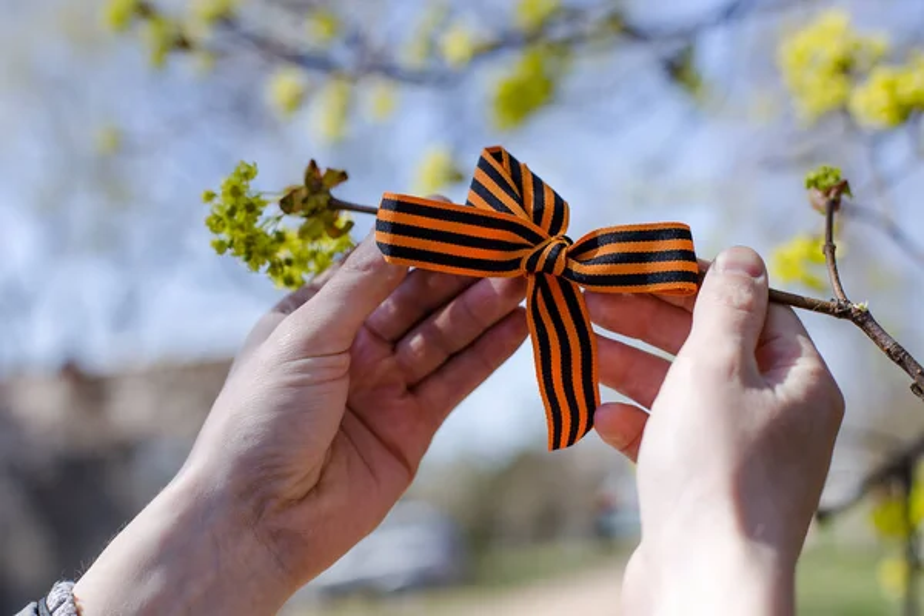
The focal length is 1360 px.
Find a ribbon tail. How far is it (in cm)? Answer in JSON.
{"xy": [562, 358], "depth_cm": 63.6}
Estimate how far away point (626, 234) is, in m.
0.62
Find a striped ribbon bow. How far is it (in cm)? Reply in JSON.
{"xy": [549, 268], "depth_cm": 63.7}
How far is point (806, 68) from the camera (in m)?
0.89
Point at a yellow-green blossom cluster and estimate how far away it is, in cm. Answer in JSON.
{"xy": [271, 233], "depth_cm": 66.4}
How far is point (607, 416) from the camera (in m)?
0.64
